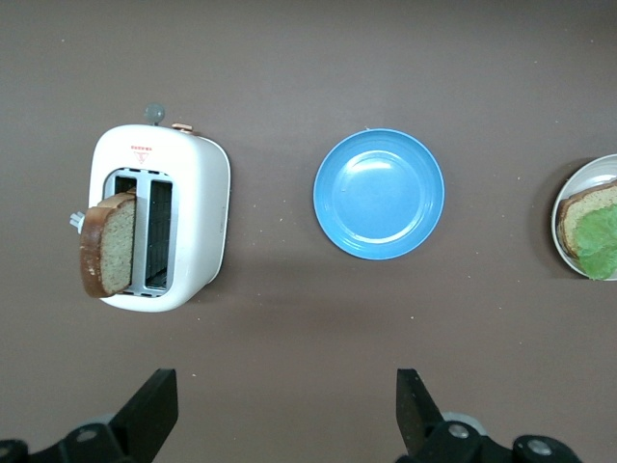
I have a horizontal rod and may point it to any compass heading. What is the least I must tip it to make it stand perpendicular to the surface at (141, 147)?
87 degrees
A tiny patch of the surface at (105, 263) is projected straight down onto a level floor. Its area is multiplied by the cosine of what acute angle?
89 degrees
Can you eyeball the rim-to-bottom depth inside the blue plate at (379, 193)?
1.8 cm
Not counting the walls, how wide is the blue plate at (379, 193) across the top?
18.6 cm
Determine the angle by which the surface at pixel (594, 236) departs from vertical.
73 degrees
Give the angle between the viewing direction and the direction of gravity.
8 degrees
